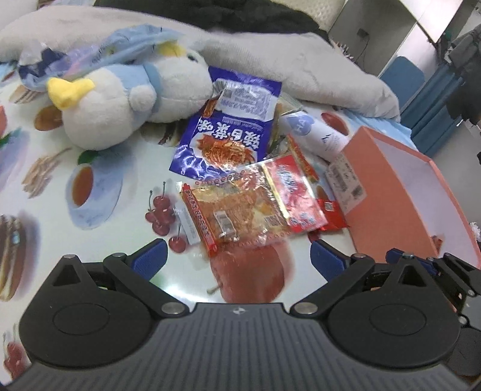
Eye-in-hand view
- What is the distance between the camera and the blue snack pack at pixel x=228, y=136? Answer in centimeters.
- 29.4 centimeters
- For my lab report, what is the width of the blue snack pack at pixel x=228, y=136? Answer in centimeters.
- 11.3 centimeters
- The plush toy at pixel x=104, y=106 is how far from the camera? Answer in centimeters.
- 18.4 centimeters
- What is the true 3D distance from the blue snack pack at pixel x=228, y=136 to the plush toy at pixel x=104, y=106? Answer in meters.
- 0.163 meters
